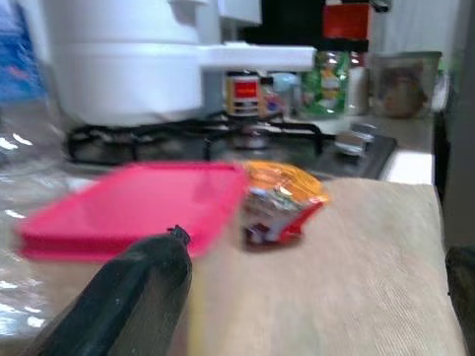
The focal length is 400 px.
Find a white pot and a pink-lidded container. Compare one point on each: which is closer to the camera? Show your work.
White pot: at (124, 0), depth ≈ 44.9 cm
Pink-lidded container: at (82, 231), depth ≈ 12.9 cm
Comparison: 12.9 < 44.9
Closer: pink-lidded container
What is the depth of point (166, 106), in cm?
50.7
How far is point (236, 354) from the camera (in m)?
0.17
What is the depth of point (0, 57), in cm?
15.4
